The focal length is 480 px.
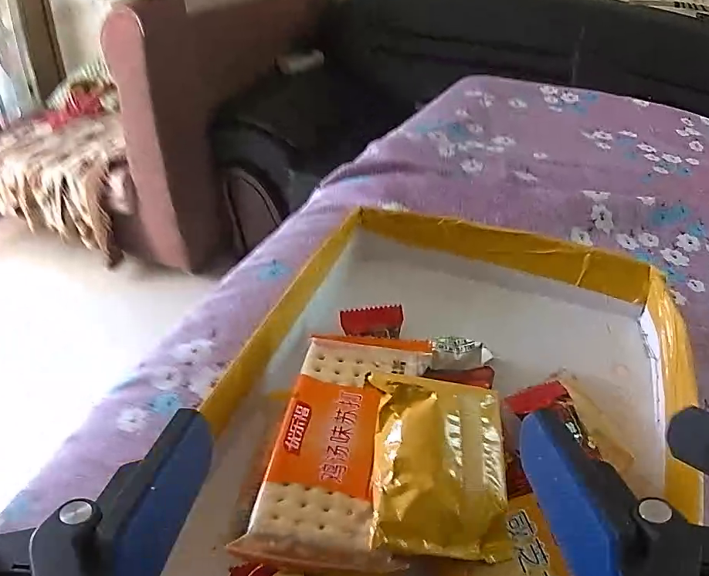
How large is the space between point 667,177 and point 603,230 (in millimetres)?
180

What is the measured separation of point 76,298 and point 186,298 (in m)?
0.463

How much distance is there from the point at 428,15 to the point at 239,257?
3.454 feet

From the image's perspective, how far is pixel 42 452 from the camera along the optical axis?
3.414 ft

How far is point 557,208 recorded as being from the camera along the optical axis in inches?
14.83

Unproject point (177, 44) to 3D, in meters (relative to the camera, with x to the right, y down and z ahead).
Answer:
(-0.477, -0.649, 1.093)

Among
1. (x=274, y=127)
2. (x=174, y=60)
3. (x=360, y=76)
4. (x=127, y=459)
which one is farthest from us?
(x=360, y=76)

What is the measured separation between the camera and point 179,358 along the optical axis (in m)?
0.280

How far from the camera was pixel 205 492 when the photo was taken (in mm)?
210

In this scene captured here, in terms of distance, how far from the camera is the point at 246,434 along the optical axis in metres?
0.231

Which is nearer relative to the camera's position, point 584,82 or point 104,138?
point 584,82

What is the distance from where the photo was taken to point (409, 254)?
33.7 cm

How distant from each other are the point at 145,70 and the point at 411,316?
1111 millimetres

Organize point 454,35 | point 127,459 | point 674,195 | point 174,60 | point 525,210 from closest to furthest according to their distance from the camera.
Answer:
point 127,459
point 525,210
point 674,195
point 174,60
point 454,35

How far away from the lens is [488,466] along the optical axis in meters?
0.170

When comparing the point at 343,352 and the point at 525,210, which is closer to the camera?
the point at 343,352

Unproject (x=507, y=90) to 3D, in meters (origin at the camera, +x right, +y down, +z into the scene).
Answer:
(0.228, -0.297, 0.647)

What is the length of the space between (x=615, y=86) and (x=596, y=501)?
1544 mm

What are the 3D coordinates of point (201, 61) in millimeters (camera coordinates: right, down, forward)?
(-437, -640, 1193)

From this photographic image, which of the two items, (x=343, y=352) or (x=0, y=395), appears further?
(x=0, y=395)

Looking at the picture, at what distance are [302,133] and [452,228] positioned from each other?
1.080 meters

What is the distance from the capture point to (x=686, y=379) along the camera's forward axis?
205 mm

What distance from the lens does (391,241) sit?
1.111 feet
